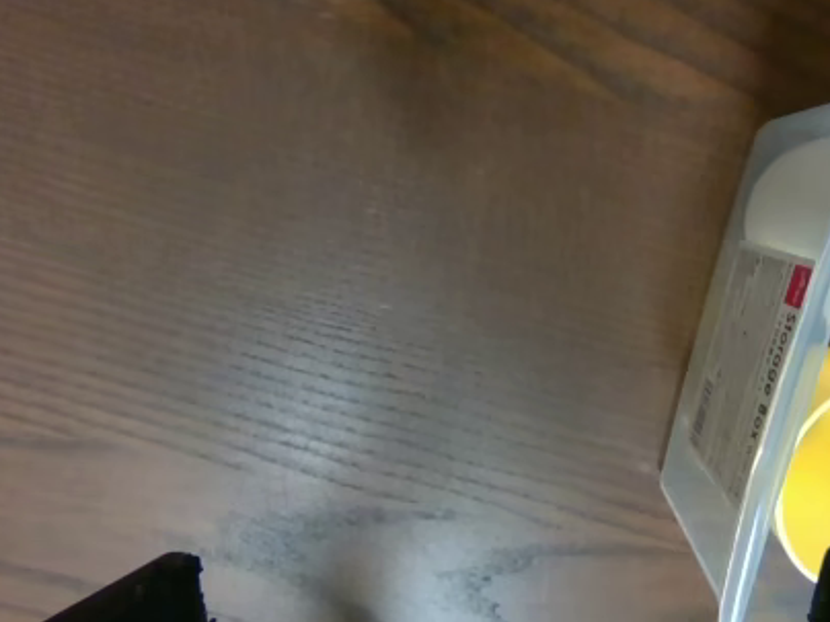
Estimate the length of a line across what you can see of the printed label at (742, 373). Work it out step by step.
Physical span ≈ 7.7 cm
Opposite edges: (715, 476), (774, 254)
Span in pixels = √((774 - 715)² + (476 - 254)²) = 230 px
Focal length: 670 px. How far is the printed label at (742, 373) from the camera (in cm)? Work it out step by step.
Distance from the camera = focal length · physical span / span in pixels = 670 · 7.7 / 230 = 22.4 cm
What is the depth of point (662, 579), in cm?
31.1
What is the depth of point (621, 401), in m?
0.285
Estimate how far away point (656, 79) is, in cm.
25.1
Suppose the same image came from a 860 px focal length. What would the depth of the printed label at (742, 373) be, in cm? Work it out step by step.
Distance from the camera = focal length · physical span / span in pixels = 860 · 7.7 / 230 = 28.8 cm
